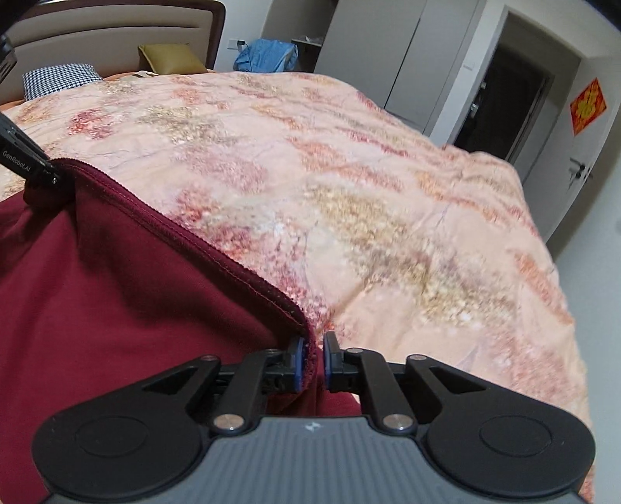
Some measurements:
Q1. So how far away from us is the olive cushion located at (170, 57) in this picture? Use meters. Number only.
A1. 1.229

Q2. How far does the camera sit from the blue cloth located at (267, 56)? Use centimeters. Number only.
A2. 203.2

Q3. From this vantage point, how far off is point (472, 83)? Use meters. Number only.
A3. 1.852

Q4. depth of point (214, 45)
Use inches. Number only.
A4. 62.2

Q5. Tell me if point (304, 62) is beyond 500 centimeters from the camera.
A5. no

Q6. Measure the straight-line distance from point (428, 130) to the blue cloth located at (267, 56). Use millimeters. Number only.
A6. 1623

